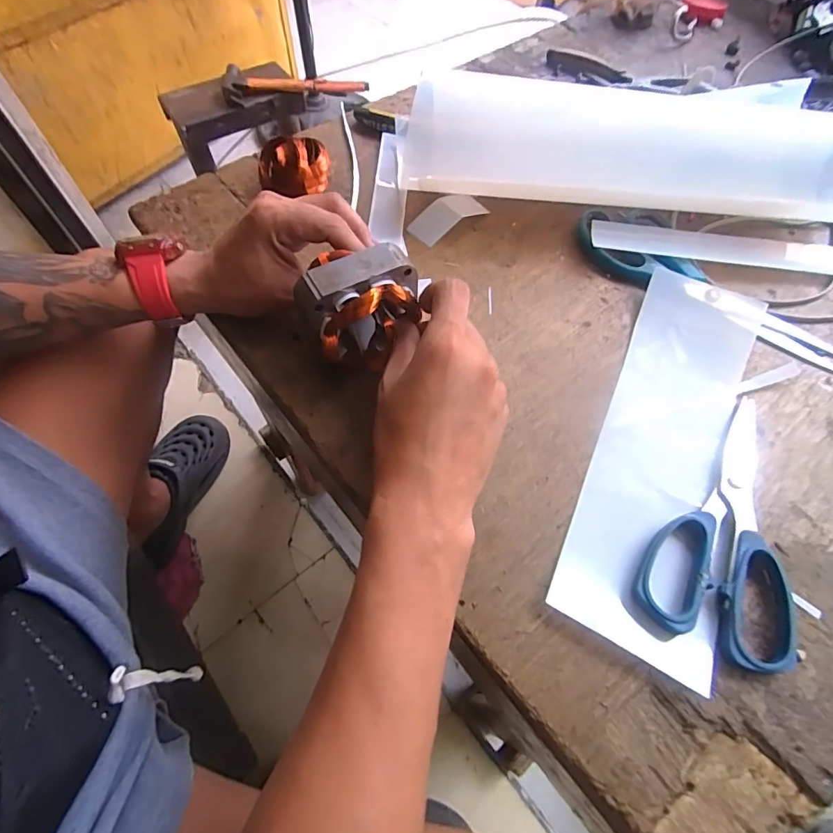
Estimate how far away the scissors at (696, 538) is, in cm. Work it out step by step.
Edges: (734, 413), (790, 669)
Physical size across the line of sight ≈ 16.4 cm
Apparent size = √((790 − 734)² + (669 − 413)²) = 262 px
Focal length ≈ 460 px
Distance from the camera = focal length × physical size / apparent size = 460 × 16.4 / 262 = 28.8 cm
